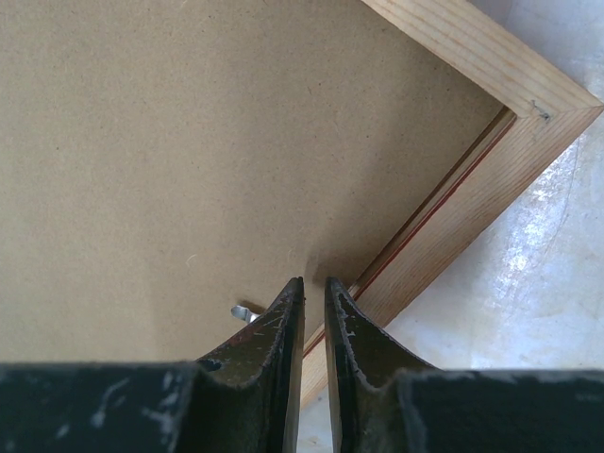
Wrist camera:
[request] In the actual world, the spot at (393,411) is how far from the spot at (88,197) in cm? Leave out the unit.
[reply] 18.0
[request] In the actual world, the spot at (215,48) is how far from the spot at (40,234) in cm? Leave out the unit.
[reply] 14.1
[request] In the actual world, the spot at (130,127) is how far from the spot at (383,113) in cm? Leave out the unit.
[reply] 9.6
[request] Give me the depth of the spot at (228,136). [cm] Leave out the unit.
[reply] 14.3
